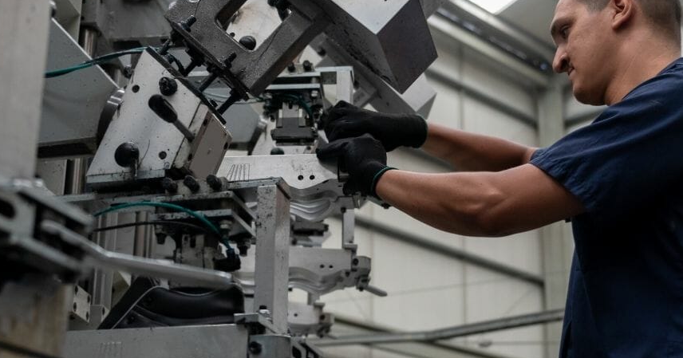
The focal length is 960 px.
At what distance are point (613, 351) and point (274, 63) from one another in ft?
2.56

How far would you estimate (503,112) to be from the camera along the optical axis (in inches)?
359

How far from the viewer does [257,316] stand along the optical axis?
1333mm

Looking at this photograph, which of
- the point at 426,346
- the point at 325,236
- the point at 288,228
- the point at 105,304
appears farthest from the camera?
the point at 426,346

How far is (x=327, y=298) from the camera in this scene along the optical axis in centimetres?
717

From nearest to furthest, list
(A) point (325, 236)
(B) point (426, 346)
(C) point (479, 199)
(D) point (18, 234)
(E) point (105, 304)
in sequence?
(D) point (18, 234) → (C) point (479, 199) → (E) point (105, 304) → (A) point (325, 236) → (B) point (426, 346)

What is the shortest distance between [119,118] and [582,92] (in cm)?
78

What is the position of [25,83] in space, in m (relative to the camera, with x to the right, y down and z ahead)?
(-0.28, -0.09, 0.86)

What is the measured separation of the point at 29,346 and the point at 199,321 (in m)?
0.56

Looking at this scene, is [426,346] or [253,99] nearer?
[253,99]

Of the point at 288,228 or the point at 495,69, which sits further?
the point at 495,69

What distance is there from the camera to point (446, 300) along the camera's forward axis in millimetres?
7998

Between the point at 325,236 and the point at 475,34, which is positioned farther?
the point at 475,34

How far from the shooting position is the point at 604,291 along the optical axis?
4.23ft

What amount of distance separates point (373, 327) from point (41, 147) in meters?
5.78

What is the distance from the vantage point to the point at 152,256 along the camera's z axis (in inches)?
100

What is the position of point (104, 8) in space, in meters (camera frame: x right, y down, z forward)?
(-0.60, -0.43, 2.44)

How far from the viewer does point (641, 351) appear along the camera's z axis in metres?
1.20

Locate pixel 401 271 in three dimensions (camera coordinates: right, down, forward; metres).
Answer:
(0.48, 0.74, 7.66)

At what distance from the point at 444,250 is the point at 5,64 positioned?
7.29m

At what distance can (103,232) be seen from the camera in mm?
2249

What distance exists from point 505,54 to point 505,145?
7.17 meters

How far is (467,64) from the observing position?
882cm
